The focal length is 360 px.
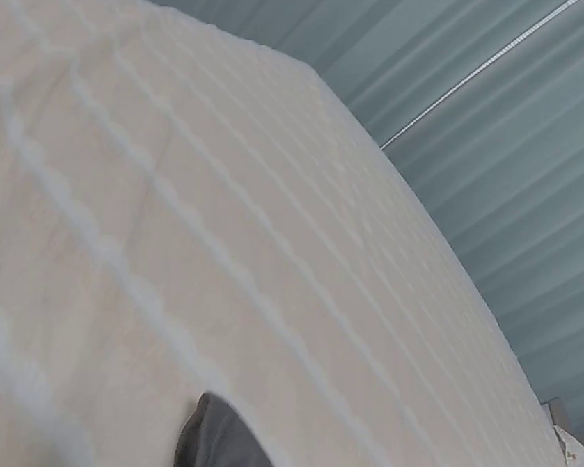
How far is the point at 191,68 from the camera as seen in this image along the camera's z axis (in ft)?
1.384

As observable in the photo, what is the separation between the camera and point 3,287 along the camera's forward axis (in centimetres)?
12.3

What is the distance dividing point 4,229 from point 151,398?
0.107m

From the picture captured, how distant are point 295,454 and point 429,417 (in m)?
0.216

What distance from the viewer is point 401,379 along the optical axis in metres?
0.329

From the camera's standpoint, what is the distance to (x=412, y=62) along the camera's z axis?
1.210 metres

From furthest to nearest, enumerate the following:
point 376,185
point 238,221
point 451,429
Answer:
point 376,185, point 451,429, point 238,221

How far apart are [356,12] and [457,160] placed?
24.24 inches

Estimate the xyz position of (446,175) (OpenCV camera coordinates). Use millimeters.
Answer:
(543, -218, 1268)

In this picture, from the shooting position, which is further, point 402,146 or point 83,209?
point 402,146

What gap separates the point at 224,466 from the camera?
0.447 ft

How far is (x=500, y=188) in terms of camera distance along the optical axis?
1.213 m

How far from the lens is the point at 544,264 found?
1.206 meters

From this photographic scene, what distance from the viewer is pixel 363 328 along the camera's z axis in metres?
0.331

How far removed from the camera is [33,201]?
0.525 ft

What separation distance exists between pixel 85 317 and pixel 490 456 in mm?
541

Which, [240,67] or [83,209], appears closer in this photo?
[83,209]

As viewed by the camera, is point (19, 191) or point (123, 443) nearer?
point (123, 443)

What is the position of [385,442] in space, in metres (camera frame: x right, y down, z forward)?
(0.079, 0.161, 0.252)

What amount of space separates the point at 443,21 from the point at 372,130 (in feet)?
1.477

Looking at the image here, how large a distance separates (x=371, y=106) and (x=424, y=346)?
105.7 centimetres

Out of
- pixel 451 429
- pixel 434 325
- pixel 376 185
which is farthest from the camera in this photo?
pixel 376 185

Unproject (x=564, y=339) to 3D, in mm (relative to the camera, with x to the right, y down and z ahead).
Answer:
(1102, 358, 1229)
